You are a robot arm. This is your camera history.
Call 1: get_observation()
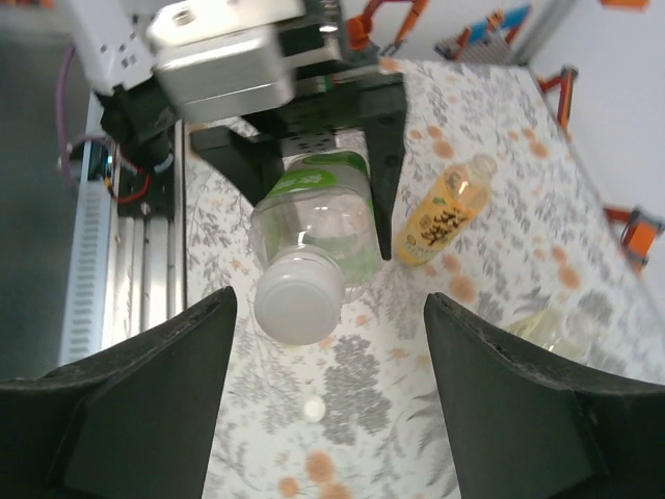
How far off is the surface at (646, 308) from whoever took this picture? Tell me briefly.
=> It's about 25.7 inches away.
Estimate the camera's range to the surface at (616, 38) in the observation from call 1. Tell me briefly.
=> I'd say 28.7 inches.
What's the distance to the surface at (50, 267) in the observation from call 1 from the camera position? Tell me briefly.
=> It's about 19.2 inches away.
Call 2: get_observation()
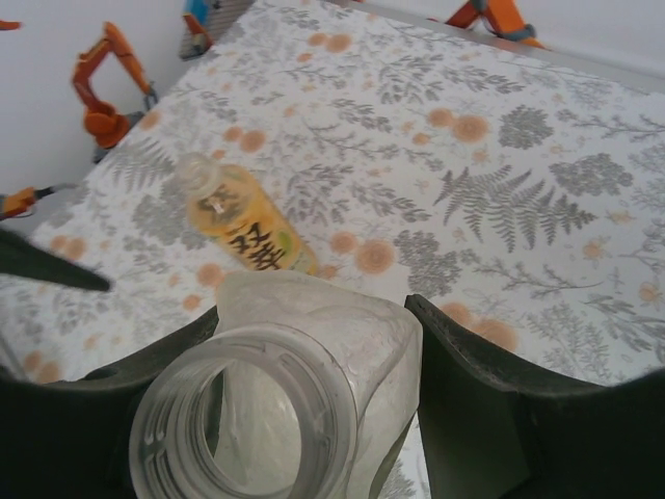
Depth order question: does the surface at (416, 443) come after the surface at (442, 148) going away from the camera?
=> nope
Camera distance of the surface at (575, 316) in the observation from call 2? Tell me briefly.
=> I'd estimate 14.5 inches.
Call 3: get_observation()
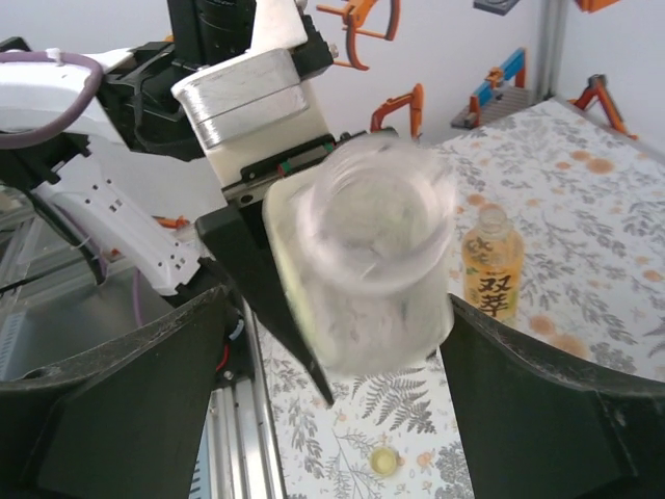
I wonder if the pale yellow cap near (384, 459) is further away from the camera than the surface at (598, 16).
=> nope
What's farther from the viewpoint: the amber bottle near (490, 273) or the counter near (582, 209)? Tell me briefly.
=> The counter is further.
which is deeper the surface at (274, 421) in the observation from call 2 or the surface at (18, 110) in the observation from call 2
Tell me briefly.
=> The surface at (18, 110) in the observation from call 2 is deeper.
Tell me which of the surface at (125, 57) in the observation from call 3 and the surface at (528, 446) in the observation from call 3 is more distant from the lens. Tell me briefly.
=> The more distant is the surface at (125, 57) in the observation from call 3.
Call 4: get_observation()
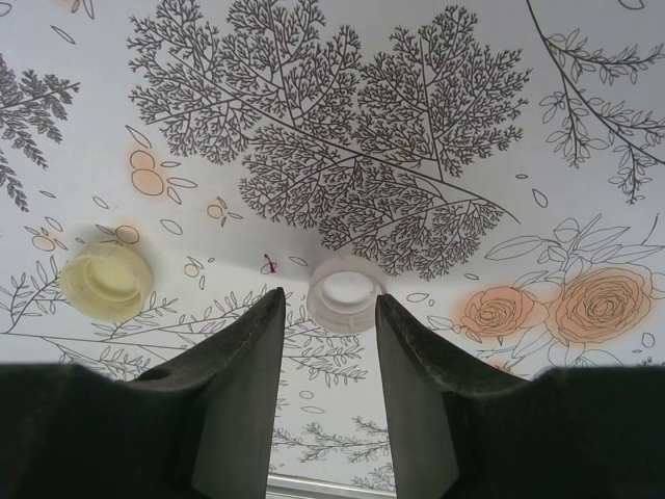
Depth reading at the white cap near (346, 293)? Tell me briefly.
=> 6.4 inches.
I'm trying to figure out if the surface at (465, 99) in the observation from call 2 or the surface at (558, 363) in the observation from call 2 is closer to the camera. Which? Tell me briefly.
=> I'd say the surface at (558, 363) in the observation from call 2.
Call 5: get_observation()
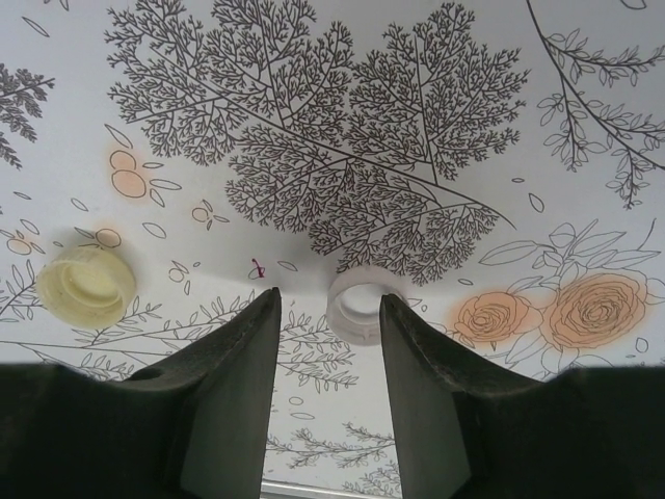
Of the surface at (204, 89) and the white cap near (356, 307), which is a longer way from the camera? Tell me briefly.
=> The white cap near (356, 307) lies farther out.
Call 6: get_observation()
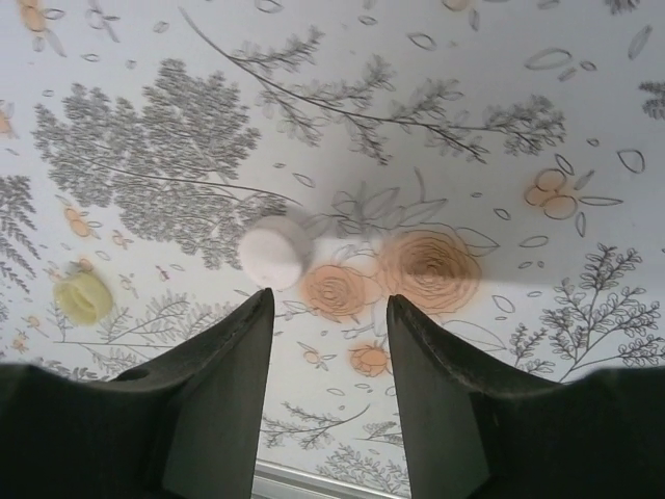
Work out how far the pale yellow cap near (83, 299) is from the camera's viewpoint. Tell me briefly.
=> The depth is 9.4 inches.
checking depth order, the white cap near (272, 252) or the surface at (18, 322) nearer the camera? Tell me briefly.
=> The white cap near (272, 252), I think.
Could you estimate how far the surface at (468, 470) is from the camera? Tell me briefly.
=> 2.5 inches.
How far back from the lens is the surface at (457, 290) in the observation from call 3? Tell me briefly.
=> Roughly 23.4 inches from the viewpoint.
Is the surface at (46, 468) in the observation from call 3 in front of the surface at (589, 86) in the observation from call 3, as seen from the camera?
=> yep
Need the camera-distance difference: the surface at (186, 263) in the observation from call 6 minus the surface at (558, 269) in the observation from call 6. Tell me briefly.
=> That's about 2.3 inches.
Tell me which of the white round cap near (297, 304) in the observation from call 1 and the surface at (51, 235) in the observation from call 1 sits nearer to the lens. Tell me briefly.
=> The white round cap near (297, 304) in the observation from call 1 is closer.
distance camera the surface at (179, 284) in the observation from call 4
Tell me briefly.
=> Close to 6.4 inches.
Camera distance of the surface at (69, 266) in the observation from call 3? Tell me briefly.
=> I'd estimate 35.6 inches.
